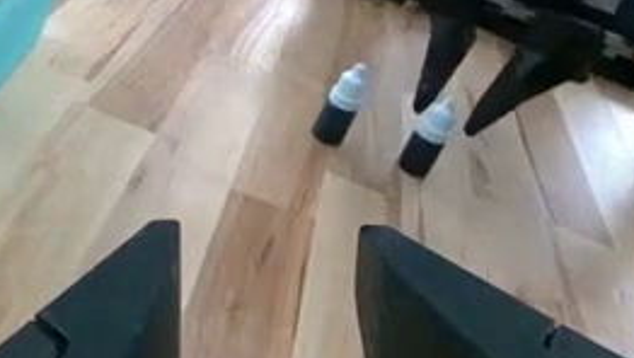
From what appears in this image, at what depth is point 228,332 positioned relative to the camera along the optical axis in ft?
1.014

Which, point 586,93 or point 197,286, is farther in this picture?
point 586,93

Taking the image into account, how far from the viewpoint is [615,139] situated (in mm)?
658

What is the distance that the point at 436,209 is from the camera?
453mm

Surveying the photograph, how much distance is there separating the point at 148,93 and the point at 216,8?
154mm

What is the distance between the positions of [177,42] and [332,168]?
13.7cm

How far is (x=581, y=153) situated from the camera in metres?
0.602

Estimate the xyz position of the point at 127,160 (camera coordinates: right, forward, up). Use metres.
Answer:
(-0.092, 0.370, 0.009)

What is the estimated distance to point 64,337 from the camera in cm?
7.0

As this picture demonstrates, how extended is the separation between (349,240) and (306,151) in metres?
0.073

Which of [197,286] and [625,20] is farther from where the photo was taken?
[625,20]

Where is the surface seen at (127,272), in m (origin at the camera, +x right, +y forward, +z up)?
(-0.021, 0.086, -0.010)

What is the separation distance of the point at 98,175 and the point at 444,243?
0.602 ft

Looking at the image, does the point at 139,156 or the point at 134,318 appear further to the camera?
the point at 139,156

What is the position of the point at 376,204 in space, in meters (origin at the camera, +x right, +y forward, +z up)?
(0.030, 0.429, -0.013)

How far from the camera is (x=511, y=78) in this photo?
1.453 ft

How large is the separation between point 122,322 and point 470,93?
57.4cm

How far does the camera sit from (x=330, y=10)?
0.643 meters

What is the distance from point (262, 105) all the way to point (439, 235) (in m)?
0.129

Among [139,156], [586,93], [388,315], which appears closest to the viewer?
[388,315]

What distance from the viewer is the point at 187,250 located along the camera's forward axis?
0.338 m

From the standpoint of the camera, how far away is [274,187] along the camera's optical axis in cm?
40.2

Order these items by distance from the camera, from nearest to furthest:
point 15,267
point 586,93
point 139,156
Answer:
point 15,267 → point 139,156 → point 586,93
